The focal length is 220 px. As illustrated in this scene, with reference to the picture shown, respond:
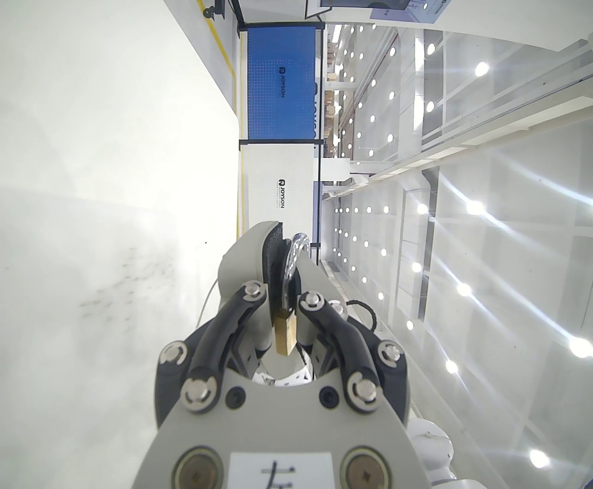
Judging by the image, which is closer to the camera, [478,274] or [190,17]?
[190,17]

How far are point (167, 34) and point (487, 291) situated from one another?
14.303ft

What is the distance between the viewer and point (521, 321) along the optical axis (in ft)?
8.943

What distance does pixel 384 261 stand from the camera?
5428mm

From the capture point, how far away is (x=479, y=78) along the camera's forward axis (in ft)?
10.502

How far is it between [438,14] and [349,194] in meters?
4.293

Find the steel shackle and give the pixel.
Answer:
(297,247)

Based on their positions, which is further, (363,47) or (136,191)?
(363,47)

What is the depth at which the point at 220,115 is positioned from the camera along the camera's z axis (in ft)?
1.516

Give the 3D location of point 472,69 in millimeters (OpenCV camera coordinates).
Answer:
(2981, -2830, 3257)

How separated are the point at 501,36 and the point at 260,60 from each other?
3.192m

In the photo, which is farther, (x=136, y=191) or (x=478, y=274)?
(x=478, y=274)

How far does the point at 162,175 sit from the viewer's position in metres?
0.273

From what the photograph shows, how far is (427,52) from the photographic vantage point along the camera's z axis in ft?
13.507

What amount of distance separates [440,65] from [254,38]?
3569 mm

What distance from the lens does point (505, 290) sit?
292.5cm

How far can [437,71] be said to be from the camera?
3.962 m

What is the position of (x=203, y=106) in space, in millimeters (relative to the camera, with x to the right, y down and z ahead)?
(-148, -241, 377)
